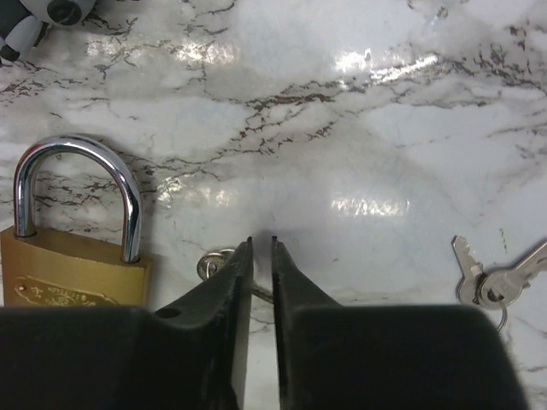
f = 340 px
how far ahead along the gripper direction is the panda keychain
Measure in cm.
4.0 cm
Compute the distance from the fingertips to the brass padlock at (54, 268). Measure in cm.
9.2 cm
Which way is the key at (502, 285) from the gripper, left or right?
right
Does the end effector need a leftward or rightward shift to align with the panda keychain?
left
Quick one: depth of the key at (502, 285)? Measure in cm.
15.4 cm
